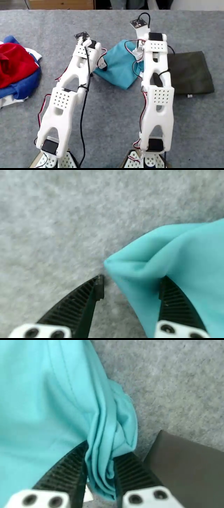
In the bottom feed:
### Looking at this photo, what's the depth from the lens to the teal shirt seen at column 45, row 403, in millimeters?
121 millimeters

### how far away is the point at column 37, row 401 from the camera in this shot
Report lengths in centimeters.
12.2 centimeters

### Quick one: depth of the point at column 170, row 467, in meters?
0.136 meters

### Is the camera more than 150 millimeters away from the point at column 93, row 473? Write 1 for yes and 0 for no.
0

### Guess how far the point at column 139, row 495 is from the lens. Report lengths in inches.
3.0 inches

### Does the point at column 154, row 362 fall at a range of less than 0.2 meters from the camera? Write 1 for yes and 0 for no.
1

